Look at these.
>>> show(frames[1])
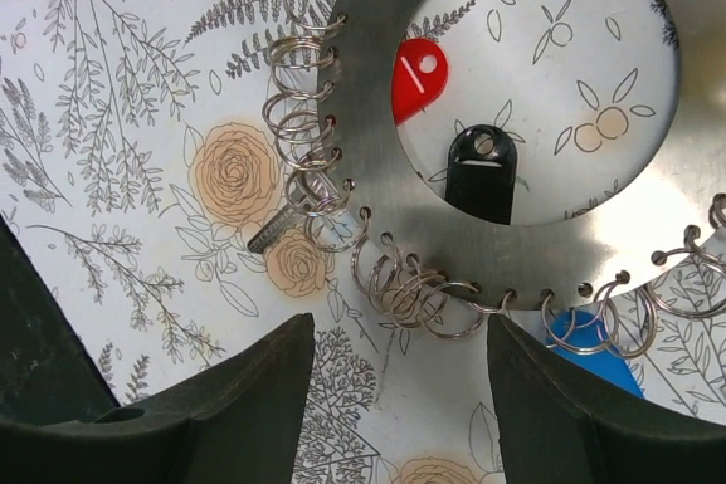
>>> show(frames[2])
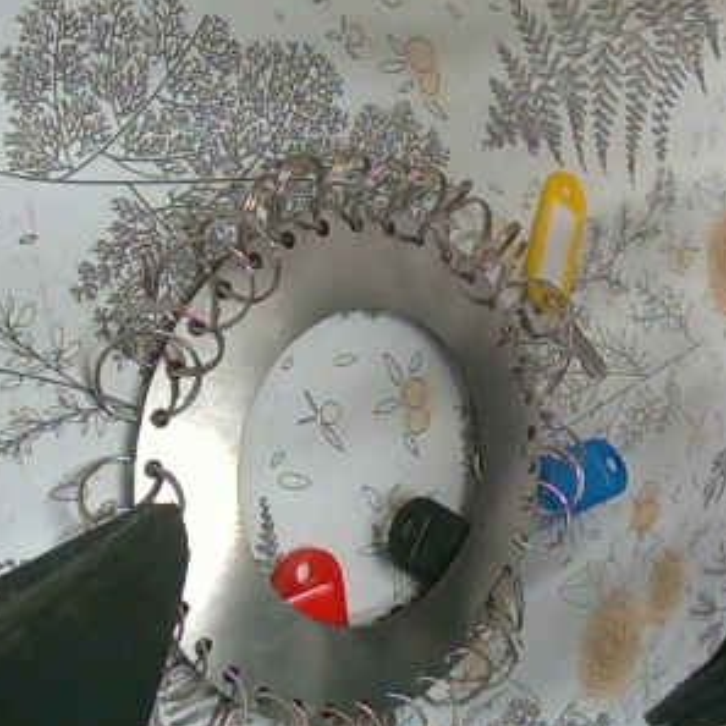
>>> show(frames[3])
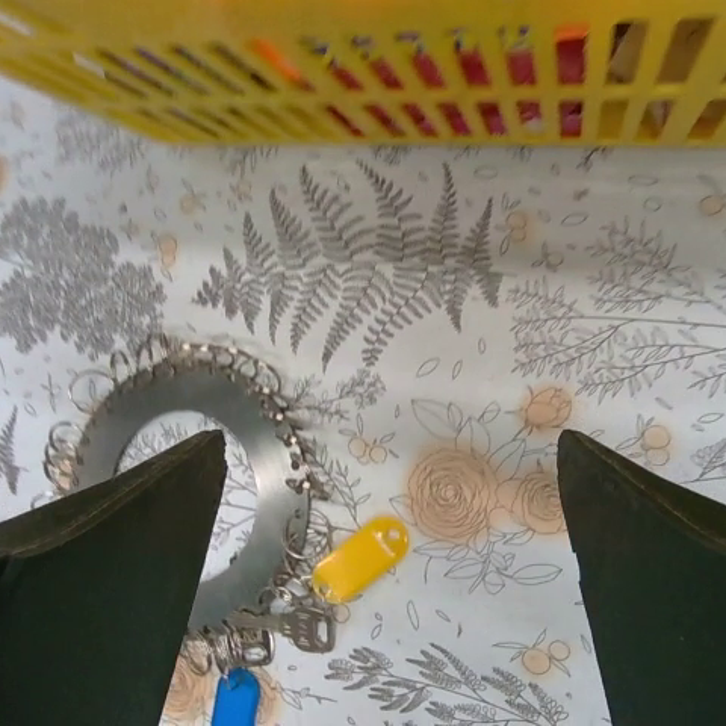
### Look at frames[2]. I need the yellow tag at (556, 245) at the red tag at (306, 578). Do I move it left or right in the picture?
Left.

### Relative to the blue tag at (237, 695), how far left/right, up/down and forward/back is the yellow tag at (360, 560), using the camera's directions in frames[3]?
6.0 centimeters right; 6.9 centimeters up; 1.3 centimeters back.

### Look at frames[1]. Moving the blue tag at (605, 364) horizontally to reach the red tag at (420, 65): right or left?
Left.

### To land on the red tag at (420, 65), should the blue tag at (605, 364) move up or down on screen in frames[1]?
Up.

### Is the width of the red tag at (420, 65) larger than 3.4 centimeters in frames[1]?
No.

